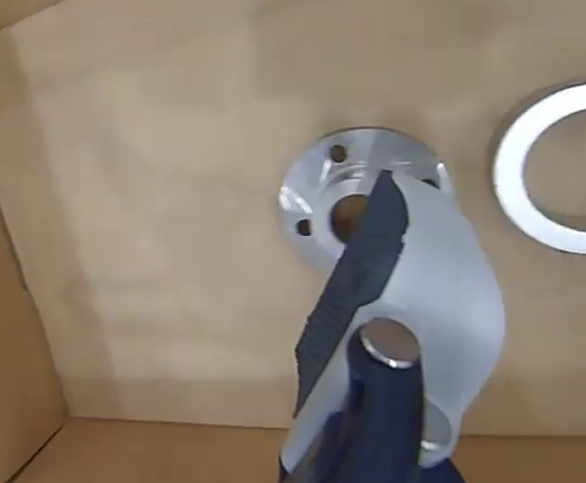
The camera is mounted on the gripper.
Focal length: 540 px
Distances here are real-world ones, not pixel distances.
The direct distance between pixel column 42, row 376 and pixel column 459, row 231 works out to 22.6 centimeters.
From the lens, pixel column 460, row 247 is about 10.2 centimeters away.
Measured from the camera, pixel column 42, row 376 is 25.4 centimeters away.
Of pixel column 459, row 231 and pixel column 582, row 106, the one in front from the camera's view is pixel column 459, row 231.
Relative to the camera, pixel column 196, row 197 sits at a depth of 22.1 centimeters.
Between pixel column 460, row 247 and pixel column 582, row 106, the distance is 9.5 centimeters.
